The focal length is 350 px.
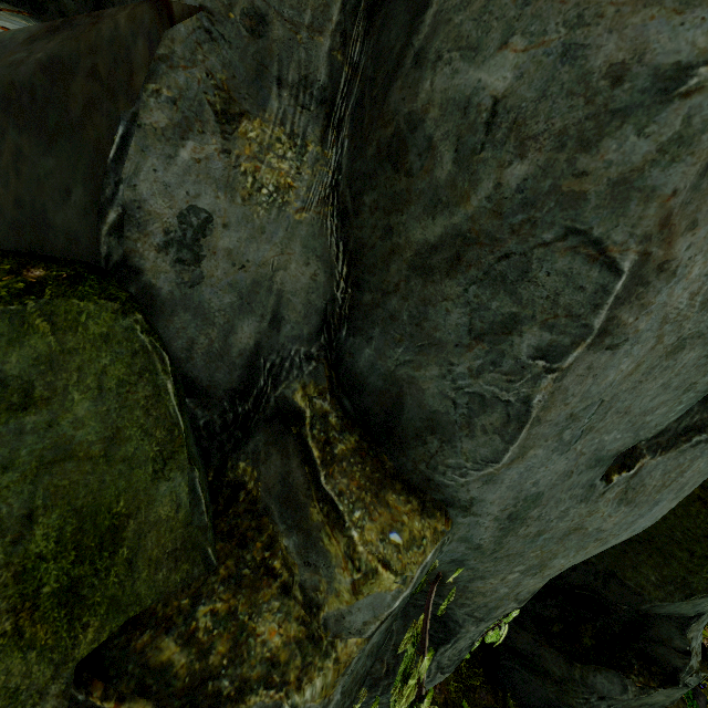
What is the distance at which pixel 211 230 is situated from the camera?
142 centimetres

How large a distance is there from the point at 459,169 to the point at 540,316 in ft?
1.94

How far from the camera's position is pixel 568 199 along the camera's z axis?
109 centimetres

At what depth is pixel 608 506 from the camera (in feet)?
7.20

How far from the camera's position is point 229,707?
1213 millimetres

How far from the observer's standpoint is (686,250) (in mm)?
1114

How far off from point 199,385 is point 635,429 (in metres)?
2.17

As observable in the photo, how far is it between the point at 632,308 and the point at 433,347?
70cm

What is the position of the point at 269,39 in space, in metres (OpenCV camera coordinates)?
(-0.36, -1.32, 1.49)

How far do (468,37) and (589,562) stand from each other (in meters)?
5.05

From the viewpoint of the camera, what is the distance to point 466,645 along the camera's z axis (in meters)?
3.21

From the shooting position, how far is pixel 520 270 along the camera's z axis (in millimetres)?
1245

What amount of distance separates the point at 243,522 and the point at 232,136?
66.2 inches

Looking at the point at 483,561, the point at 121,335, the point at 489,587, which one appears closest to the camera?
the point at 121,335

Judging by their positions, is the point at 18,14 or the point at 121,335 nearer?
the point at 121,335

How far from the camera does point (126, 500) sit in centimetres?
128

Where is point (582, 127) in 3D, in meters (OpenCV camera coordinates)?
(0.65, -0.65, 1.01)

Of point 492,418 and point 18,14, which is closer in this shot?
point 492,418

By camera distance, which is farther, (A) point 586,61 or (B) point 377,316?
(B) point 377,316

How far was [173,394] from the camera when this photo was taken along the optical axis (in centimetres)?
137

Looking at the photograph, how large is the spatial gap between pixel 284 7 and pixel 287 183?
72cm

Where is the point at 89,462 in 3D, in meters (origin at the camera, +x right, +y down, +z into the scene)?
(-0.91, 0.37, 1.22)

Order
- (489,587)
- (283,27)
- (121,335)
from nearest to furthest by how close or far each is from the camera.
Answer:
(121,335) < (283,27) < (489,587)
